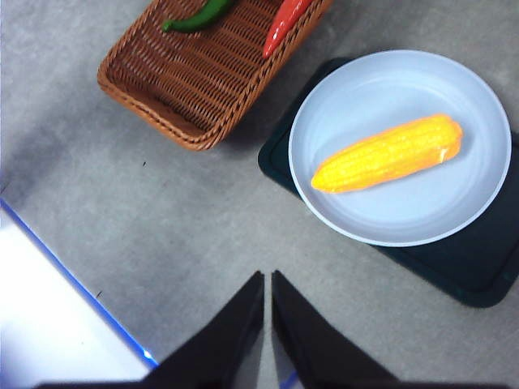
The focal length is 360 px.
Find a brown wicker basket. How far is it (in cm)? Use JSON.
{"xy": [192, 77], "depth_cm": 45.4}
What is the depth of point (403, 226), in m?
0.342
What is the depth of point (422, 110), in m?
0.375
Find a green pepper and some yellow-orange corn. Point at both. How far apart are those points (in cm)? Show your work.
Green pepper: at (199, 16), depth ~ 44.9 cm
Yellow-orange corn: at (388, 153), depth ~ 32.6 cm
Offset in the image plane ~ 26.3 cm
Depth offset = 44.9 - 32.6 = 12.3 cm
Distance = sqrt(offset in the image plane**2 + depth offset**2) = sqrt(26.3**2 + 12.3**2) = 29.0 cm
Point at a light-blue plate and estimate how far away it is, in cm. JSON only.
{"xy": [381, 90], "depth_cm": 39.0}
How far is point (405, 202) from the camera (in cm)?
35.2
